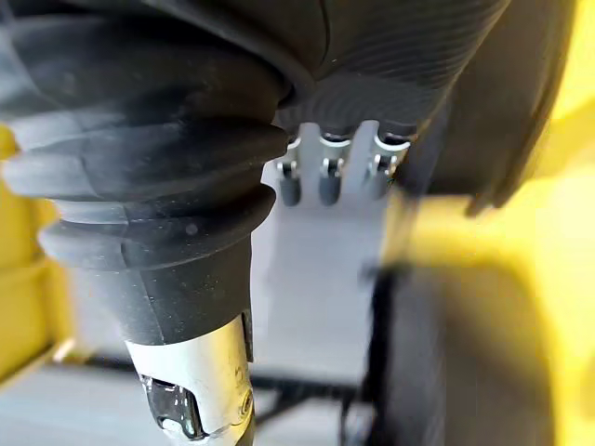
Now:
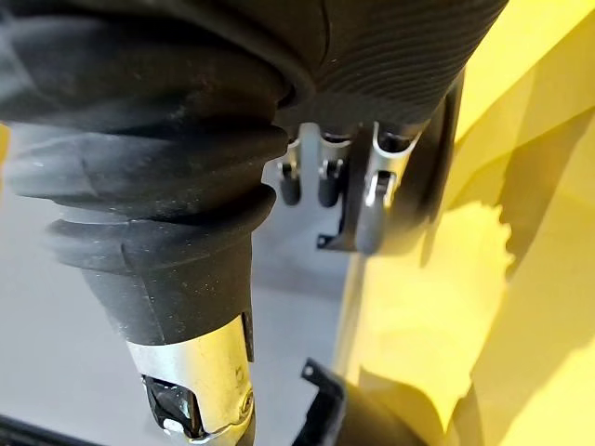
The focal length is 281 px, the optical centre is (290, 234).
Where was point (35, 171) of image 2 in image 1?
on the gripper
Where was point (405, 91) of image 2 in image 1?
on the gripper
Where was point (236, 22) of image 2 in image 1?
on the gripper
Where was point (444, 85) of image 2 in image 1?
on the gripper
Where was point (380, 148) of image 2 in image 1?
on the gripper
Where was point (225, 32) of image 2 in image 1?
on the gripper
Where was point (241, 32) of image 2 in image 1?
on the gripper
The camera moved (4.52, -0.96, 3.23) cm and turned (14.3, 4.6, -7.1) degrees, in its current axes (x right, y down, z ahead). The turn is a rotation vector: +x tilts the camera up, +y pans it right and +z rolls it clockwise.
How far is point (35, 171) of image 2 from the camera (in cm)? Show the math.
Same point in image 1: it moves with the camera, so can't triangulate
Depth by eye ~ 5.1 cm
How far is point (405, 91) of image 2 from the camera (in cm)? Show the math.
Same point in image 1: it moves with the camera, so can't triangulate
Depth by eye ~ 6.9 cm
